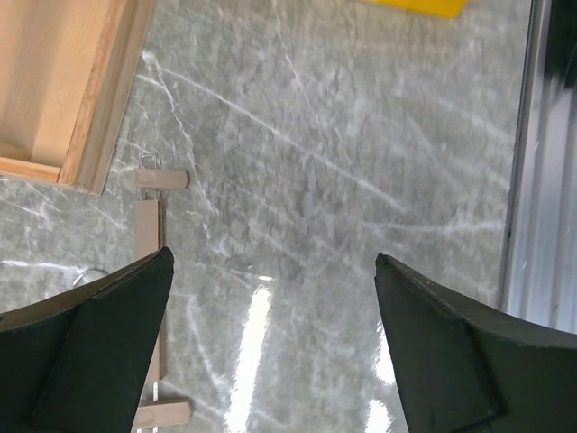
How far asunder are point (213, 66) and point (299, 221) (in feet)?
0.695

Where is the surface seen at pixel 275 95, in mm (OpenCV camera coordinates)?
(-14, -141, 404)

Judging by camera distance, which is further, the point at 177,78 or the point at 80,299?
the point at 177,78

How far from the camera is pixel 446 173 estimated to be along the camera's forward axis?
14.80 inches

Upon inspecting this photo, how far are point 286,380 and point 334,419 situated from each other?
6.1 centimetres

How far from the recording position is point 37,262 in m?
0.395

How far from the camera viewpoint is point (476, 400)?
0.070 meters

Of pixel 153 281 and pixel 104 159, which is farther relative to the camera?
pixel 104 159

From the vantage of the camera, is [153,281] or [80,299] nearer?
[80,299]

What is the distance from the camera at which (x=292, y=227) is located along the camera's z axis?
38.0 centimetres

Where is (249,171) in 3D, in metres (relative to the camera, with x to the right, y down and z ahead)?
(-0.042, -0.052, 0.392)

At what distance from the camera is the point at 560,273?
35.2 cm

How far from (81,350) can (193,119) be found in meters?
0.358

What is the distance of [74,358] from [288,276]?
0.296m

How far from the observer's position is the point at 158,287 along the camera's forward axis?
0.134 m

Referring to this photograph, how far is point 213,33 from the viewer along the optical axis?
421 millimetres

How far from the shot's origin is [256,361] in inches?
14.26
